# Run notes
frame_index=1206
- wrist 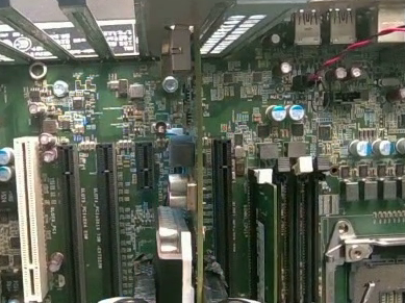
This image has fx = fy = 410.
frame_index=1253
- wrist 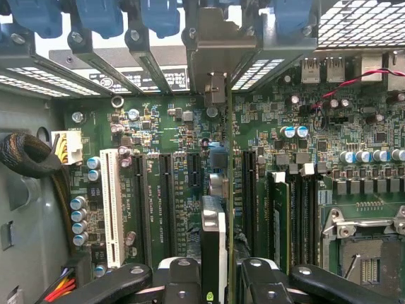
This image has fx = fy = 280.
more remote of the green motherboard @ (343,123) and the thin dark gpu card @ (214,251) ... The green motherboard
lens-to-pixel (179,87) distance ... 20.0 cm
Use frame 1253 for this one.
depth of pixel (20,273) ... 16.0 cm
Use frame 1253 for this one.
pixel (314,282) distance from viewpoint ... 9.2 cm
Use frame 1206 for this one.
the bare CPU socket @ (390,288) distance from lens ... 24.3 cm
